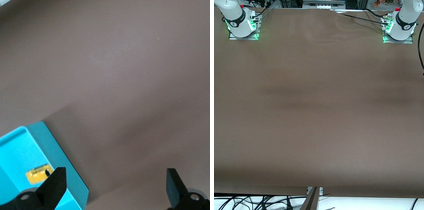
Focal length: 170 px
Counting only the direction the gripper points, the teal bin @ (71, 179) is ahead of the jaw tips by 12.1 in.
Compared with the jaws, the teal bin @ (71, 179) is off to the left.
As shown by the wrist cam, the gripper reaches the teal bin @ (71, 179) in aim by moving down.
